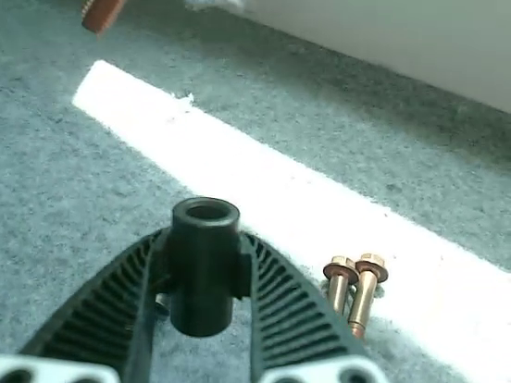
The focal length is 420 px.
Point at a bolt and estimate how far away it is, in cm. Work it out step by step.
Position in the image: (372, 269)
Opposite edges: (362, 337), (373, 255)
Span in the image = √((373 - 362)² + (337 - 255)²) = 83 px
Actual span ≈ 4.7 cm
Distance = focal length × actual span / span in the image = 420 × 4.7 / 83 = 23.8 cm
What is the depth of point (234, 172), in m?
0.32
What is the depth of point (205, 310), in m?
0.12
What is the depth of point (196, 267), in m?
0.11
